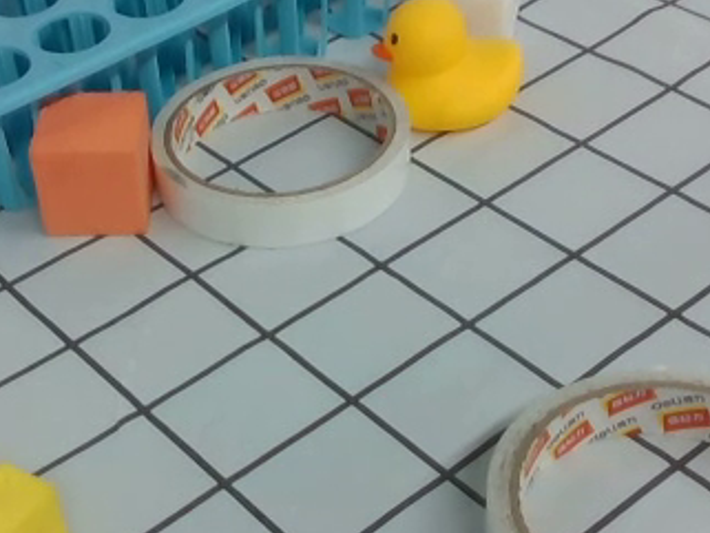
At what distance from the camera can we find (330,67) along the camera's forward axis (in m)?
0.508

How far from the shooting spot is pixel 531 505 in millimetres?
361

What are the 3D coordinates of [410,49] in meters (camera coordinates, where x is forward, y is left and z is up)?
(0.487, -0.019, 0.076)

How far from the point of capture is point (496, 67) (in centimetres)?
49.7

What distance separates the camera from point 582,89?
0.520m

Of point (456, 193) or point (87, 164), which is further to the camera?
point (456, 193)

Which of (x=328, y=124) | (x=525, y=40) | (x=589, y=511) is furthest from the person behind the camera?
(x=525, y=40)

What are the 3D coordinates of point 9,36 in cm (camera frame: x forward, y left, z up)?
(46.9, 11.9, 7.9)

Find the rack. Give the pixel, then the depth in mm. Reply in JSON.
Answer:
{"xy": [195, 3], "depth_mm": 483}

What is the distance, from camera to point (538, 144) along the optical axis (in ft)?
1.619

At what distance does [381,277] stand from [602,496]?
0.112 meters

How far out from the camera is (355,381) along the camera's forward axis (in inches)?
15.79

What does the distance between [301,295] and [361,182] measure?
0.046 meters

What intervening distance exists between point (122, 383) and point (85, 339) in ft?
0.084

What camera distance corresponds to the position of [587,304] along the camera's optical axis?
16.77 inches

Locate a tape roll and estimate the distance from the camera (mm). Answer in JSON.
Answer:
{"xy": [675, 527], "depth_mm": 355}

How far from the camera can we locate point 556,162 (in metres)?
0.485

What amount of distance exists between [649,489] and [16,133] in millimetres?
242

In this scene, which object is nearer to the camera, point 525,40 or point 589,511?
point 589,511
